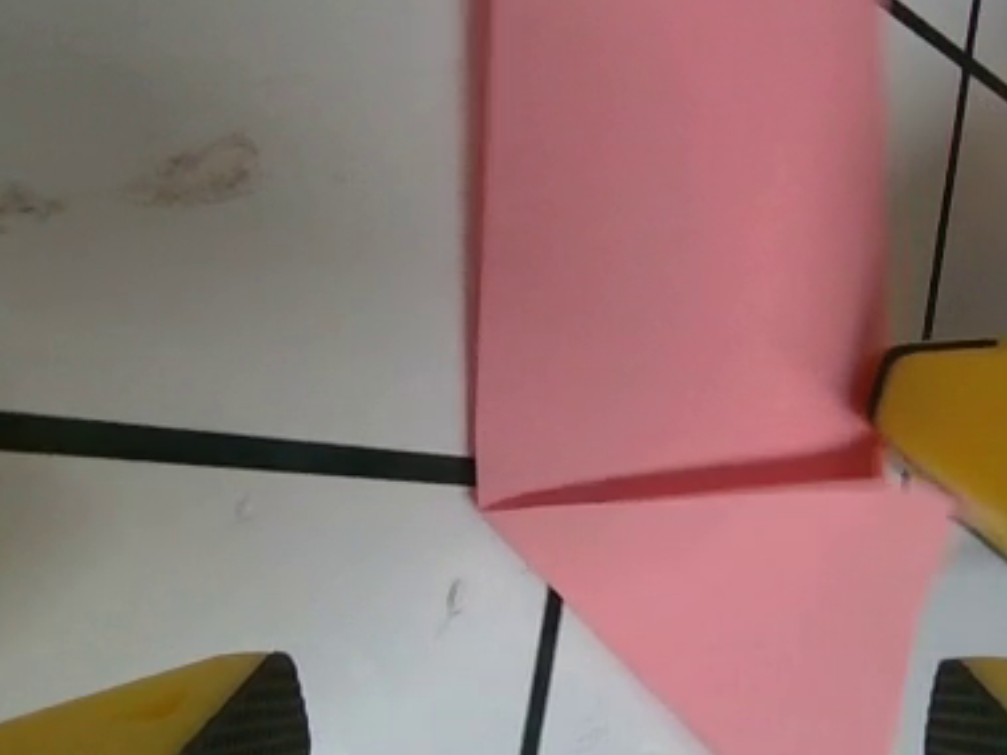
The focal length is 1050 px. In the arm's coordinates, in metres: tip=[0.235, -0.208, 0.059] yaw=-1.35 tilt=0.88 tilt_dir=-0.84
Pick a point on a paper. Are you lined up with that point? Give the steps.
Paper: at (686, 142)
Spot straight below the gripper: (316, 579)
Offset right in the picture ≈ 0.061 m
Offset up in the picture ≈ 0.057 m
Picture right, in the arm's axes = (cos(yaw), sin(yaw)) = (cos(-1.35), sin(-1.35)) = (0.219, -0.976)
Picture up, in the arm's axes = (-sin(yaw), cos(yaw)) = (0.976, 0.219)
Move = offset right * picture right + offset up * picture up = 0.061 * (0.219, -0.976) + 0.057 * (0.976, 0.219) = (0.069, -0.047) m
New position = tip + move = (0.235, -0.208) + (0.069, -0.047) = (0.304, -0.255) m
Length of the move = sqrt(0.069^2 + (-0.047)^2) = 0.083 m
Lined up (within 0.02 m)? 0.083 >= 0.02, so no
